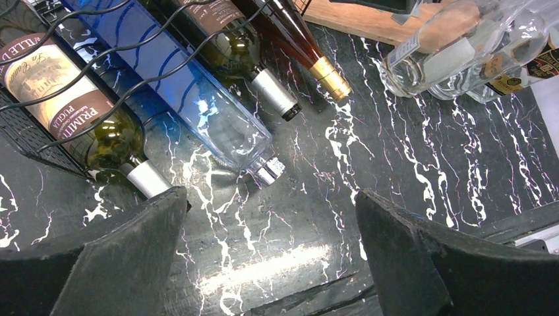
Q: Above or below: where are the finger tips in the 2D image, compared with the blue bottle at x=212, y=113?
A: Below.
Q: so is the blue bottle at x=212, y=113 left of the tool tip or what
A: Yes.
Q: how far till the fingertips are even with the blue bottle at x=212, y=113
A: 6.0 inches.
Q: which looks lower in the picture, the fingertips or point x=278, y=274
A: Point x=278, y=274.
